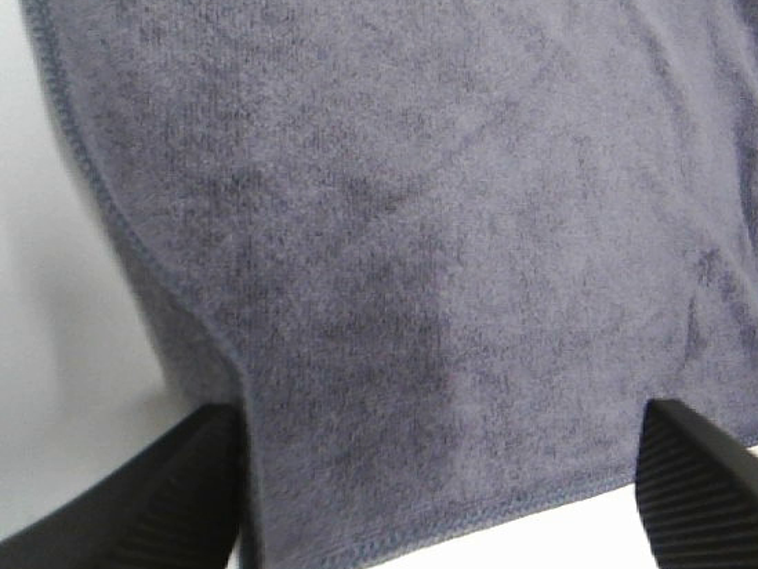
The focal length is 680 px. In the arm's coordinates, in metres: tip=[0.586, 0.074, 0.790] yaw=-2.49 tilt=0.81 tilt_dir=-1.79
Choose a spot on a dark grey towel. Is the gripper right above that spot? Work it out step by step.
Dark grey towel: at (443, 218)
Where the gripper would land: (289, 425)
Gap right in the image: about 0.049 m
Gap up in the image: about 0.057 m
Image right, in the arm's axes = (cos(yaw), sin(yaw)) = (cos(-2.49), sin(-2.49)) = (-0.795, -0.606)
Image up, in the arm's axes = (-sin(yaw), cos(yaw)) = (0.606, -0.795)
Move = gap right * image right + gap up * image up = 0.049 * (-0.795, -0.606) + 0.057 * (0.606, -0.795) = (-0.004, -0.075) m
New position = tip + move = (0.586, 0.074) + (-0.004, -0.075) = (0.582, -0.001) m
Distance to move = sqrt((-0.004)^2 + (-0.075)^2) = 0.075 m
Lined up (within 0.02 m)? 0.075 >= 0.02, so no
